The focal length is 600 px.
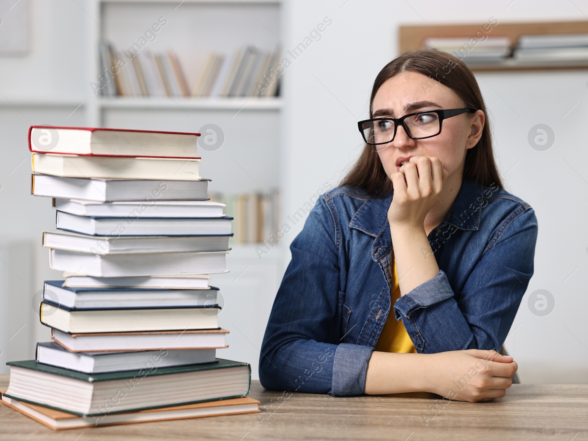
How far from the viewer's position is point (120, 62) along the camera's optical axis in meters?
3.12

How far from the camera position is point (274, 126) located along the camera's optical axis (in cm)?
333

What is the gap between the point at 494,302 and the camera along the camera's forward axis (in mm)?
1204

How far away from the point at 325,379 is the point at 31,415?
46 centimetres

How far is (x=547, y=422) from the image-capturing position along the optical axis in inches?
33.6

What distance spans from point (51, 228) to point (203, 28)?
54.3 inches

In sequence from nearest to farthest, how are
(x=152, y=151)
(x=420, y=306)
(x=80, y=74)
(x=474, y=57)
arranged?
(x=152, y=151)
(x=420, y=306)
(x=474, y=57)
(x=80, y=74)

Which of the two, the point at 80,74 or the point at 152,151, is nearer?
the point at 152,151

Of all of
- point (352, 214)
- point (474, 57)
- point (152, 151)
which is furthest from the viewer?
point (474, 57)

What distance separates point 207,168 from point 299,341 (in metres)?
2.33

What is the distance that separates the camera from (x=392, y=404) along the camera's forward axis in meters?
0.96

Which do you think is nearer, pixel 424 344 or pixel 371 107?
pixel 424 344

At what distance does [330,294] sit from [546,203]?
1.92 m

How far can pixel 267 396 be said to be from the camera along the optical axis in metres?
1.01

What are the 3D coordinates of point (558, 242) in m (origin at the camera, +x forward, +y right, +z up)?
(2.84, 1.25, -0.10)

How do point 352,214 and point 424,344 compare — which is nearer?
point 424,344

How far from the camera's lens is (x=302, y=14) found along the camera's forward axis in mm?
2879

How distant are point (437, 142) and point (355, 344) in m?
0.48

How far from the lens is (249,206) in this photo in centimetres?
316

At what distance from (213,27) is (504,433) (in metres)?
2.95

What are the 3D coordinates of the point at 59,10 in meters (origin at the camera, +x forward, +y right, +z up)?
(3.27, -1.28, 1.14)

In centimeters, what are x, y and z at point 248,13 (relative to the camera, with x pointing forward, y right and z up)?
(330, -25, 114)

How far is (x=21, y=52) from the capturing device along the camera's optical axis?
330 cm
